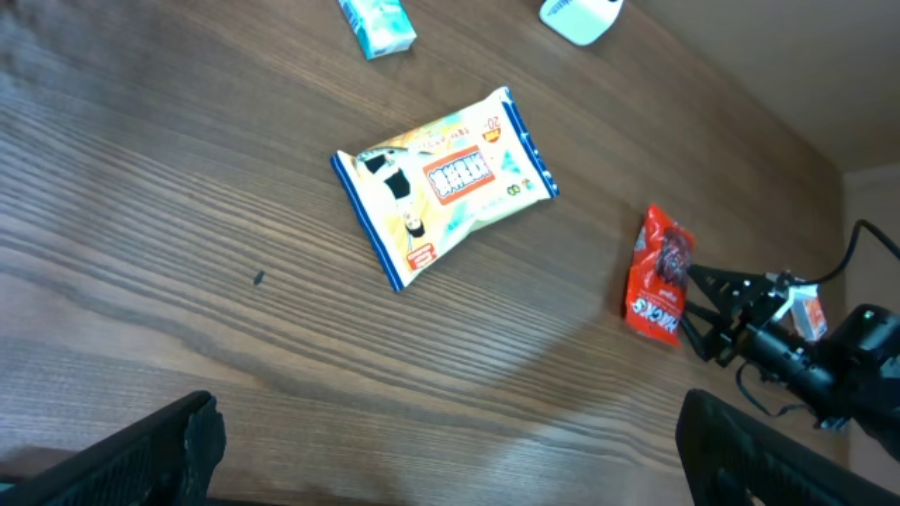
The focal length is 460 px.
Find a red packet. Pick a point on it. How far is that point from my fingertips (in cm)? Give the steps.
Where the fingertips would meet: pixel (446, 415), depth ~ 9.5 cm
Red packet: pixel (664, 246), depth ~ 58.8 cm
Forward = object depth - fingertip depth = 58.8 - 9.5 = 49.3 cm
Right of the fingertips ~ 27.6 cm
Down from the fingertips ~ -4.3 cm
Distance = sqrt(forward**2 + right**2 + down**2) = sqrt(49.3**2 + 27.6**2 + (-4.3)**2) = 56.7 cm
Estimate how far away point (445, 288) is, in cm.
45.9
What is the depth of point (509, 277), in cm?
49.8
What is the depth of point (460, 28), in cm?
51.9
